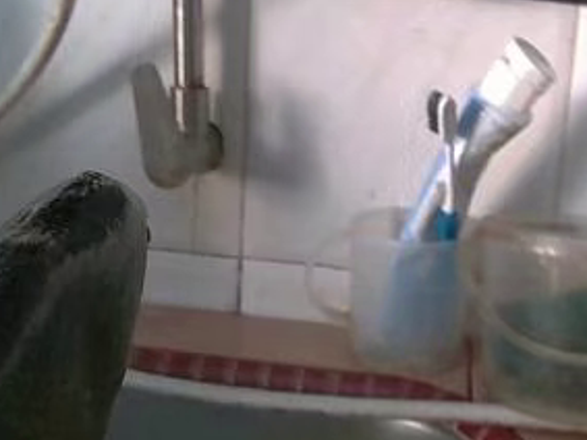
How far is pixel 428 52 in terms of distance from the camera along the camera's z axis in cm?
47.5

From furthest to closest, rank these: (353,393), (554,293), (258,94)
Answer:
1. (258,94)
2. (353,393)
3. (554,293)

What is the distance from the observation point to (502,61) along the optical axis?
398mm

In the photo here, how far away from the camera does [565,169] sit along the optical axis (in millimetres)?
478

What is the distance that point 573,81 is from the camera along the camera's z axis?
0.465 metres

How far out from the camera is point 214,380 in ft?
1.511

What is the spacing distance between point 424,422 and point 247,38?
0.239m

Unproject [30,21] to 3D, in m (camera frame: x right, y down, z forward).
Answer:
(-0.161, -0.122, 0.515)

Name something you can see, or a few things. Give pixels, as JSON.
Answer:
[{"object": "clear plastic jug", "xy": [579, 318]}]

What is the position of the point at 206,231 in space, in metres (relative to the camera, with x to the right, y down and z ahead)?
(-0.054, 0.006, 0.530)

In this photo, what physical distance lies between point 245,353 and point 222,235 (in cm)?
8.3

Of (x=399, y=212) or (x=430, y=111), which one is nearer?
(x=430, y=111)

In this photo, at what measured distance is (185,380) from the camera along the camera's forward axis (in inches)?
18.11

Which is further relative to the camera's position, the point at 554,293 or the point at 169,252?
the point at 169,252

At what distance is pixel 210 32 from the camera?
49.5cm

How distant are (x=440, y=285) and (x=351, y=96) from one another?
125mm

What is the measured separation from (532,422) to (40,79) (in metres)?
0.350

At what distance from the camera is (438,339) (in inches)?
17.84
